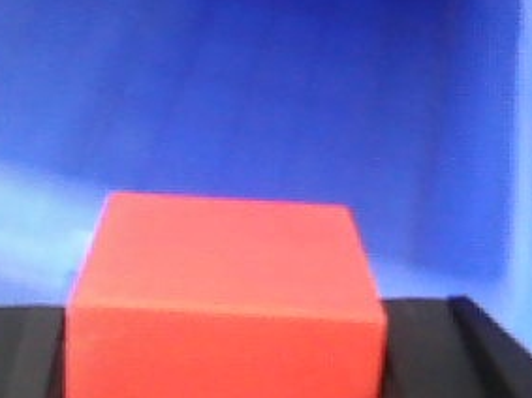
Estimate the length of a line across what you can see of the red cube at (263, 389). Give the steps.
Real span ≈ 3.4 cm
Edges: (65, 377), (378, 397)
Span in pixels = sqrt((378 - 65)^2 + (397 - 377)^2) = 314 px
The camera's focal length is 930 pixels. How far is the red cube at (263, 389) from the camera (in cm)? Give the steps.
Depth = focal length * real span / span in pixels = 930 * 3.4 / 314 = 10.1 cm
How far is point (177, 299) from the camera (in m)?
0.098
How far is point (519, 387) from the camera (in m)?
0.087
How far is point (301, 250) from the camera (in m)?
0.115
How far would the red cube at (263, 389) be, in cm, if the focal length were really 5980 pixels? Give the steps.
Depth = focal length * real span / span in pixels = 5980 * 3.4 / 314 = 64.8 cm
